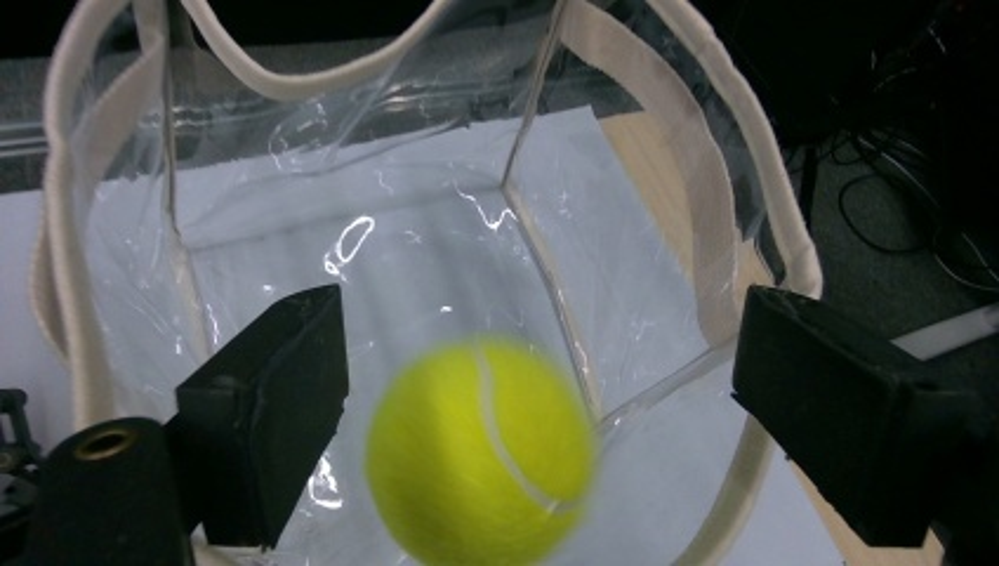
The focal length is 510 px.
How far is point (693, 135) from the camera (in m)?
0.234
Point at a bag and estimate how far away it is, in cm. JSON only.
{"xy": [507, 168], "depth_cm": 38.2}
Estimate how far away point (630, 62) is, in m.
0.249
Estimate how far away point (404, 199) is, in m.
0.390
